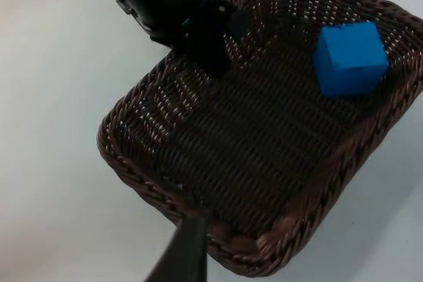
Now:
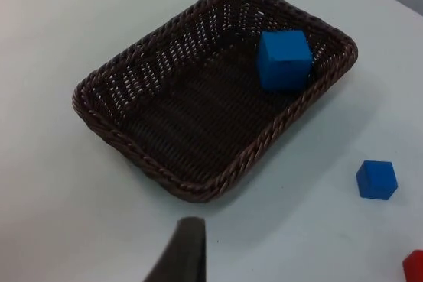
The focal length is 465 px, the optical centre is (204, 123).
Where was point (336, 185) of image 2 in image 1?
[418, 220]
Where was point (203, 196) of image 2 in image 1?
[262, 270]
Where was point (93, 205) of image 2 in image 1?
[132, 260]
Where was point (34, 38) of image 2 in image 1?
[48, 41]
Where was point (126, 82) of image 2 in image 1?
[159, 104]
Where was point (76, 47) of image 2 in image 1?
[98, 49]
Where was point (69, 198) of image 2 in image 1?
[104, 251]
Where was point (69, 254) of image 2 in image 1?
out of view
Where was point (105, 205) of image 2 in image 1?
[146, 259]
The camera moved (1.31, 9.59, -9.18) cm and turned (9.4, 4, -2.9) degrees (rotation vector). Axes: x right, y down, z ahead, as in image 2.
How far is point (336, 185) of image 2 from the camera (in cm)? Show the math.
In image 1: (418, 220)
Lens distortion: small
With the camera's turn undone = (418, 220) rotated by (-9.4, -4, 2.9) degrees = (382, 309)
Parallax in y = 309 - 185 = 124 px
Pixels from centre = 309 - 123 = 186 px
Depth = (focal length * move down - pixels from centre * move ahead) / parallax = (465 * 9.59 - 186 * (-9.18)) / 124 = (4459.35 - (-1707.48)) / 124 = 6166.83 / 124 = 49.7 cm
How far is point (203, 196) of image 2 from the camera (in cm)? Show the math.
In image 1: (262, 270)
Lens distortion: small
With the camera's turn undone = (262, 270) rotated by (-9.4, -4, 2.9) degrees = (222, 360)
Parallax in y = 360 - 196 = 164 px
Pixels from centre = 360 - 123 = 237 px
Depth = (focal length * move down - pixels from centre * move ahead) / parallax = (465 * 9.59 - 237 * (-9.18)) / 164 = (4459.35 - (-2175.66)) / 164 = 6635.01 / 164 = 40.5 cm
